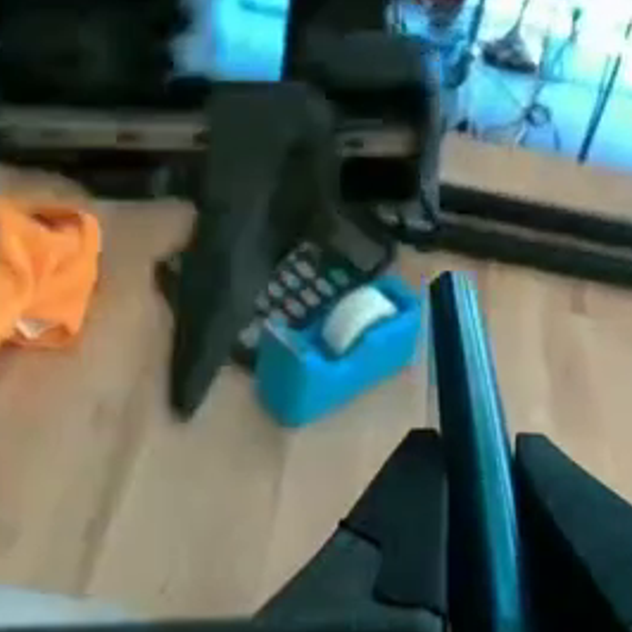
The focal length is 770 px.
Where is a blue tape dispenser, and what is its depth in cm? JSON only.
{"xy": [329, 359], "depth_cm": 48.7}
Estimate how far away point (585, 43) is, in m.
2.830
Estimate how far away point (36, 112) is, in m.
0.190
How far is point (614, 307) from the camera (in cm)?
66.2
